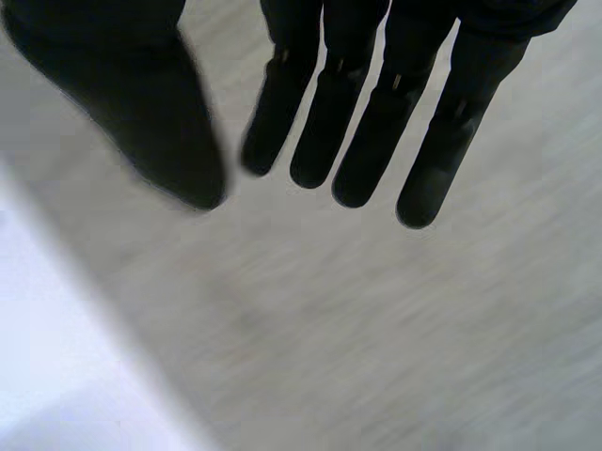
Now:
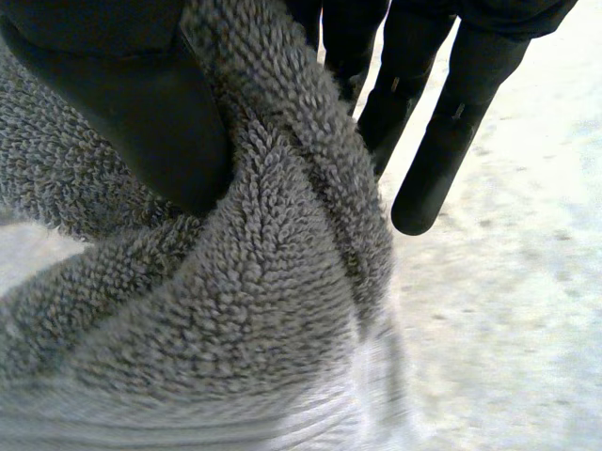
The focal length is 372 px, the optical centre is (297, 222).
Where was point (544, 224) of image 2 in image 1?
[527, 123]
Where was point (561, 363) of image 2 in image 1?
[508, 250]
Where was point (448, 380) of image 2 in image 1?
[402, 249]
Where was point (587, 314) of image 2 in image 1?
[544, 212]
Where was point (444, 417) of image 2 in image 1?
[392, 280]
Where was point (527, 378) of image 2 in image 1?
[474, 258]
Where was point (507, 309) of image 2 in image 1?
[471, 197]
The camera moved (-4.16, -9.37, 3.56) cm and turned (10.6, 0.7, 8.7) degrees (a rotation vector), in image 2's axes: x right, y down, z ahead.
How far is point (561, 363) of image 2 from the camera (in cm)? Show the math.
In image 1: (508, 250)
Lens distortion: small
Without the rotation = (508, 250) rotated by (-10.6, -0.7, -8.7) degrees = (514, 287)
Shift in y = 287 - 363 = -76 px
Pixels from centre = 287 - 222 = 65 px
Depth = (focal length × move down - pixels from centre × move ahead) / shift = (372 × (-9.37) - 65 × 3.56) / (-76) = (-3485.64 - 231.4) / (-76) = -3717.04 / (-76) = 48.9 cm
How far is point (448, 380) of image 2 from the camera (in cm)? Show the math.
In image 1: (402, 249)
Lens distortion: small
Without the rotation = (402, 249) rotated by (-10.6, -0.7, -8.7) degrees = (408, 303)
Shift in y = 303 - 380 = -77 px
Pixels from centre = 303 - 222 = 81 px
Depth = (focal length × move down - pixels from centre × move ahead) / shift = (372 × (-9.37) - 81 × 3.56) / (-77) = (-3485.64 - 288.36) / (-77) = -3774 / (-77) = 49.0 cm
